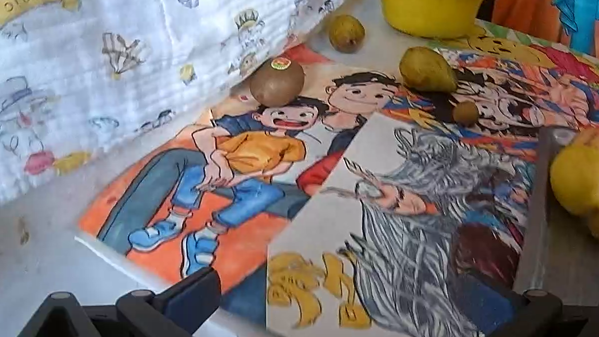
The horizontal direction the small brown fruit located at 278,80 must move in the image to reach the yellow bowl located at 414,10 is right.
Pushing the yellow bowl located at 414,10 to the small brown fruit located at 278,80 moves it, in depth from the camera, closer
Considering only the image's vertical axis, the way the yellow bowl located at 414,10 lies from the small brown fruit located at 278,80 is up.
